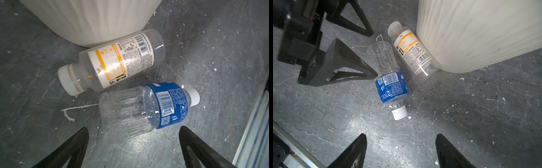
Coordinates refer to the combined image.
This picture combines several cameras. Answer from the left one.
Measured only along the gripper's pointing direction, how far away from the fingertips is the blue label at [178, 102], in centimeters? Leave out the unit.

4.0

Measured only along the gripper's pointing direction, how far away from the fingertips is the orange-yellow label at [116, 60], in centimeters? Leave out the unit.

5.6

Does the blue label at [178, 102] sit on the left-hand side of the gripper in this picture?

no

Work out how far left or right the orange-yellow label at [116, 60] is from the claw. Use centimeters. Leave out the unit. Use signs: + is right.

-2.2

